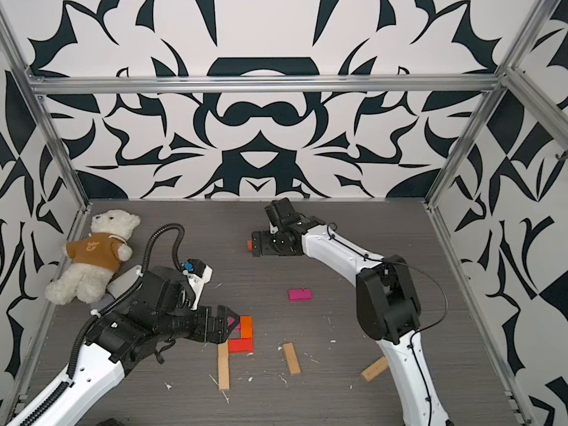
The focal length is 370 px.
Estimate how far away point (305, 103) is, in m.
1.01
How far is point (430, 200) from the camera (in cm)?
125.9
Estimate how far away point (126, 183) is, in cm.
121.7
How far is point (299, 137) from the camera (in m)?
1.10
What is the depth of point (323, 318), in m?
0.97
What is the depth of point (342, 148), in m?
1.13
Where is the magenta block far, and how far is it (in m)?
(294, 294), 1.000 m
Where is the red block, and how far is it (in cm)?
(244, 345), 91.3 cm
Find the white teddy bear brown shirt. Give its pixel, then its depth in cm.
(95, 257), 99.6 cm
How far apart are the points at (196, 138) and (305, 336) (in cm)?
64.4
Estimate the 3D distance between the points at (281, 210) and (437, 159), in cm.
62.9
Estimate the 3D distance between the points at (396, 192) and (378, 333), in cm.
76.4
